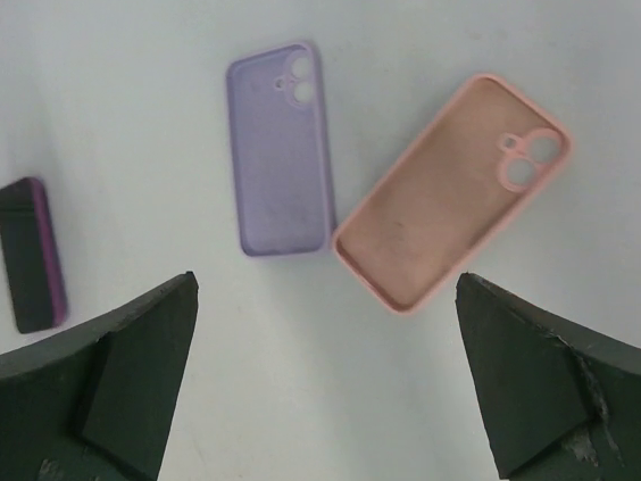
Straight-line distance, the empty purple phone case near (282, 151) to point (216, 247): 94 millimetres.
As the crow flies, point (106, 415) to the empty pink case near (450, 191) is 234 millimetres.
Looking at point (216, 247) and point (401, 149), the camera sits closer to point (401, 149).
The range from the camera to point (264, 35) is 328 millimetres.
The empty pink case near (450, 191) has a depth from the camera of 277 millimetres.
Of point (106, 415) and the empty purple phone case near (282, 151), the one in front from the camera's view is point (106, 415).
